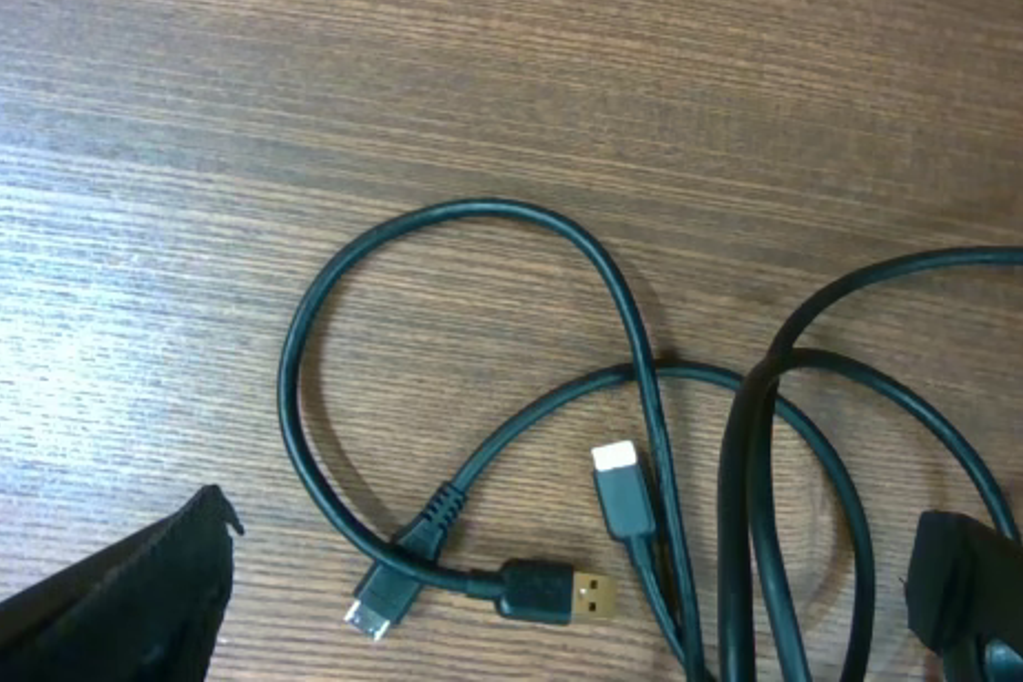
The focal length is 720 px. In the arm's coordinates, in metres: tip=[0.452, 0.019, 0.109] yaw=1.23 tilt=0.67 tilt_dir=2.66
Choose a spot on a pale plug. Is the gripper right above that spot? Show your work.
Pale plug: at (618, 488)
Going straight down, the gripper lands at: (534, 493)
Offset right in the image ≈ 0.024 m
Offset up in the image ≈ 0.002 m
Image right, in the arm's axes = (cos(yaw), sin(yaw)) = (cos(1.23), sin(1.23)) = (0.334, 0.942)
Image up, in the arm's axes = (-sin(yaw), cos(yaw)) = (-0.942, 0.334)
Move = offset right × image right + offset up × image up = 0.024 × (0.334, 0.942) + 0.002 × (-0.942, 0.334) = (0.006, 0.023) m
New position = tip + move = (0.452, 0.019) + (0.006, 0.023) = (0.458, 0.042) m
Distance to move = √(0.006² + 0.023²) = 0.024 m
Lined up (within 0.02 m)? 0.024 ≥ 0.02, so no
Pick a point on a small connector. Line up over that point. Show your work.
Small connector: at (388, 605)
Going straight down, the gripper lands at: (534, 493)
Offset right in the image ≈ -0.038 m
Offset up in the image ≈ -0.030 m
Image right, in the arm's axes = (cos(yaw), sin(yaw)) = (cos(1.23), sin(1.23)) = (0.334, 0.942)
Image up, in the arm's axes = (-sin(yaw), cos(yaw)) = (-0.942, 0.334)
Move = offset right × image right + offset up × image up = -0.038 × (0.334, 0.942) + (-0.030) × (-0.942, 0.334) = (0.016, -0.046) m
New position = tip + move = (0.452, 0.019) + (0.016, -0.046) = (0.468, -0.027) m
Distance to move = √(0.016² + (-0.046)²) = 0.049 m
Lined up to begin with (within 0.02 m)? 0.049 ≥ 0.02, so no
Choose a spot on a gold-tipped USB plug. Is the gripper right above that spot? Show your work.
Gold-tipped USB plug: at (561, 594)
Going straight down, the gripper lands at: (534, 493)
Offset right in the image ≈ 0.007 m
Offset up in the image ≈ -0.026 m
Image right, in the arm's axes = (cos(yaw), sin(yaw)) = (cos(1.23), sin(1.23)) = (0.334, 0.942)
Image up, in the arm's axes = (-sin(yaw), cos(yaw)) = (-0.942, 0.334)
Move = offset right × image right + offset up × image up = 0.007 × (0.334, 0.942) + (-0.026) × (-0.942, 0.334) = (0.027, -0.002) m
New position = tip + move = (0.452, 0.019) + (0.027, -0.002) = (0.479, 0.017) m
Distance to move = √(0.027² + (-0.002)²) = 0.027 m
Lined up (within 0.02 m)? 0.027 ≥ 0.02, so no
